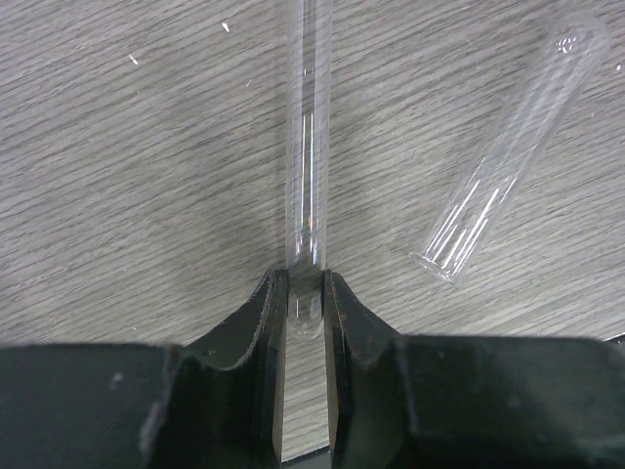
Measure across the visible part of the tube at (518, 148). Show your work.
Real span: about 2.1 cm
Opposite edges: (490, 130), (535, 159)
Span in the image = sqrt((535 - 490)^2 + (159 - 130)^2) = 54 px
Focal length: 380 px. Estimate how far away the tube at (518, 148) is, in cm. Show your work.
Distance = focal length * real span / span in the image = 380 * 2.1 / 54 = 14.8 cm
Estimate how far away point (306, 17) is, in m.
0.133
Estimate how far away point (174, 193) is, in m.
0.144
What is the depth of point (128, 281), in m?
0.151
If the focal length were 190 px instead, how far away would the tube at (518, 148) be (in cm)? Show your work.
Distance = focal length * real span / span in the image = 190 * 2.1 / 54 = 7.4 cm
